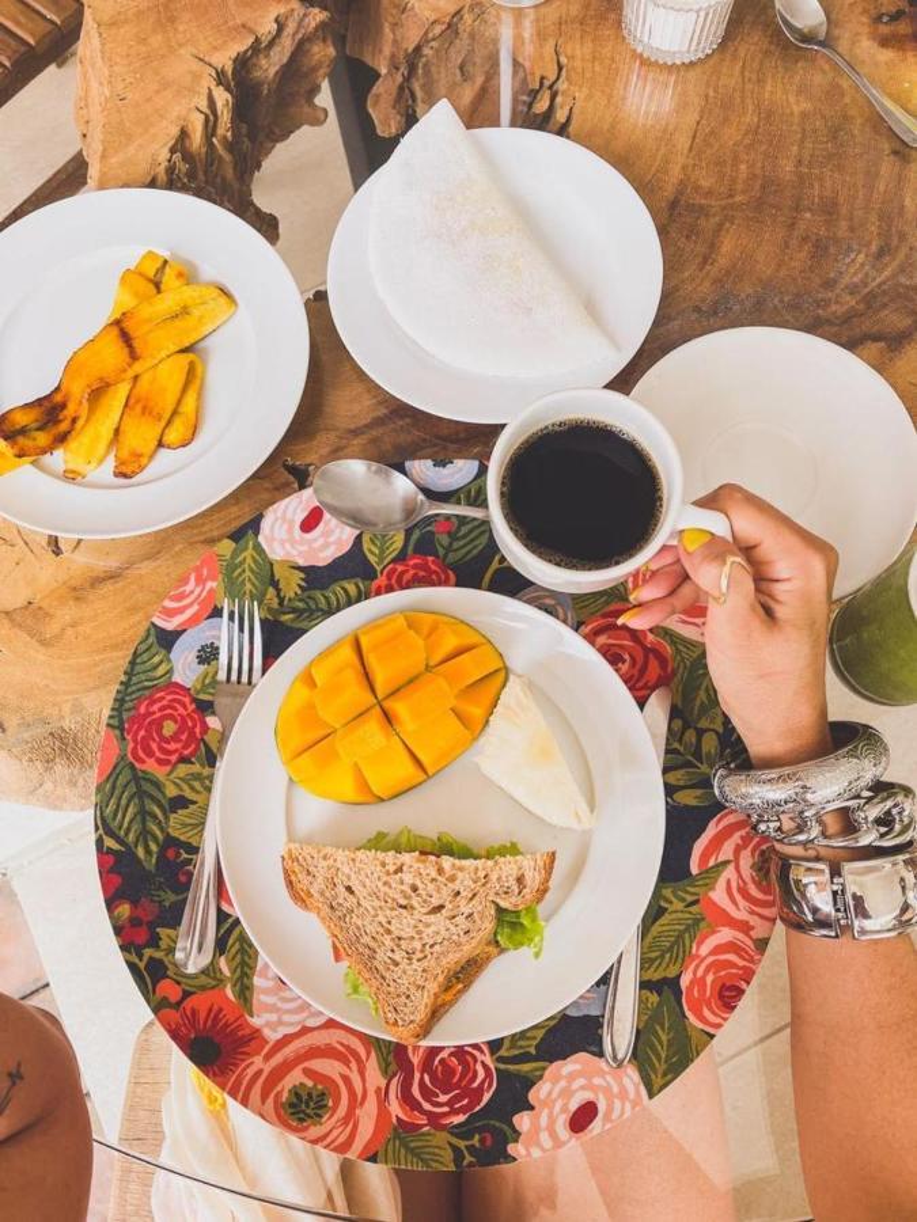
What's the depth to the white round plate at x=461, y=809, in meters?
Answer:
About 0.690 meters.
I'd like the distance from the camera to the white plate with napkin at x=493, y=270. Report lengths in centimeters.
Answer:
About 71.6 centimeters.
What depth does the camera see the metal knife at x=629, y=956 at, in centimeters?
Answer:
About 67.0 centimeters.
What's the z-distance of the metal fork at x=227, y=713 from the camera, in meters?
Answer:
About 0.702 meters.
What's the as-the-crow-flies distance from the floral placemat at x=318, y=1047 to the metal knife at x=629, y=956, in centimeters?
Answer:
About 17.0 centimeters.
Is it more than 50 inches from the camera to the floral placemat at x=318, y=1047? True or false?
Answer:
False.
